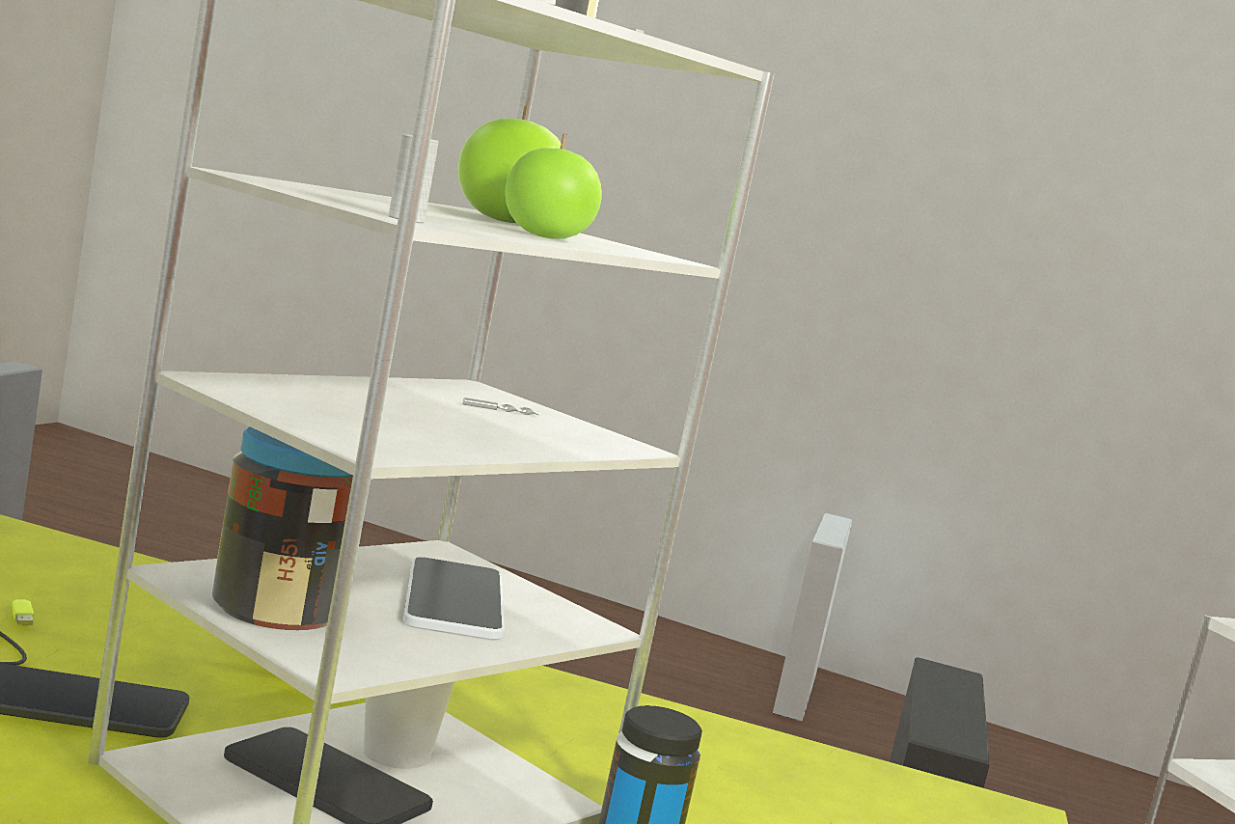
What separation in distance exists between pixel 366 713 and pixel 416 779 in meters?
0.063

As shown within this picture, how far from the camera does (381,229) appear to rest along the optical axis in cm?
80.5

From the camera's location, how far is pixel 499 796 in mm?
1067

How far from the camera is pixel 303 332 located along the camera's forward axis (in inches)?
187.02

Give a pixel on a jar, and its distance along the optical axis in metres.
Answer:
(652, 768), 1.001 metres

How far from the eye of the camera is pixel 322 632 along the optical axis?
0.936m

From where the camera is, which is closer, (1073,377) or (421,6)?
(421,6)

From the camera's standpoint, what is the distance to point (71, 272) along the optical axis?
16.583ft

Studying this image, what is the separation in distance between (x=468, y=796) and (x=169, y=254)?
0.444 metres

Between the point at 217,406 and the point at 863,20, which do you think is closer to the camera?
the point at 217,406

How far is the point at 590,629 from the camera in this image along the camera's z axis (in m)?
1.052

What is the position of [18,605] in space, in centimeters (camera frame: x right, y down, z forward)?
(-51.7, 16.7, 123.6)

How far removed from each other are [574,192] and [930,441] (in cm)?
321.2

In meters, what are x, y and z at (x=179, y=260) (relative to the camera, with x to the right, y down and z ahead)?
(-1.501, -0.521, 4.914)

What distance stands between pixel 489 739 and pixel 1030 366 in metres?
3.008

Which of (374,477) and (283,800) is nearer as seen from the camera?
(374,477)

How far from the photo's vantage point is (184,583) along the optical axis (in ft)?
3.199

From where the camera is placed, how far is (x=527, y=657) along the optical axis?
0.967 metres
